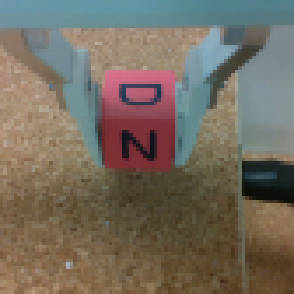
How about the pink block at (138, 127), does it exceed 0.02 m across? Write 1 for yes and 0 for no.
1
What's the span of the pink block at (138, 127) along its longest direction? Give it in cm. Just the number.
4.8
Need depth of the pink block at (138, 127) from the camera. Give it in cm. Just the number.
17.6
